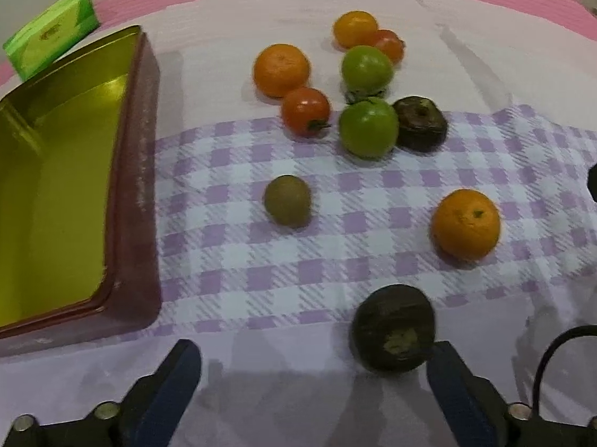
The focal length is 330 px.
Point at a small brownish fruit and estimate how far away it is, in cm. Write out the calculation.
Position in the image: (287, 201)
Edge pixels: (287, 174), (287, 228)
Apparent size = 228 - 174 = 54 px
Real size: about 2.7 cm
Depth = focal length * real size / apparent size = 330 * 2.7 / 54 = 16.5 cm
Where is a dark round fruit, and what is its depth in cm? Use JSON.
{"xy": [394, 327], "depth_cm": 12.8}
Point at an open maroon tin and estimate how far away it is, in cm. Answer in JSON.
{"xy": [136, 213], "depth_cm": 14.9}
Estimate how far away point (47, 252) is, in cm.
16.9
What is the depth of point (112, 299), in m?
0.115
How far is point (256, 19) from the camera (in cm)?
25.8
